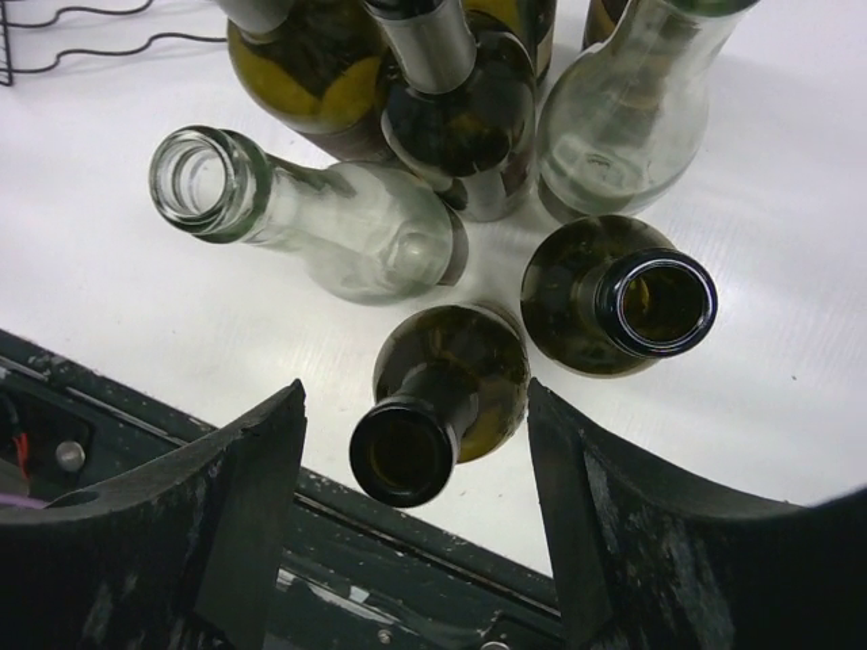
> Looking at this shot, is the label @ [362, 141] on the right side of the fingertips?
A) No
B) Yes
A)
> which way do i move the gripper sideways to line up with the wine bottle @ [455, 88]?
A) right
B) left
A)
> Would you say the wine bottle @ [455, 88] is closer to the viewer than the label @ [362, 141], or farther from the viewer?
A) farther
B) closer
B)
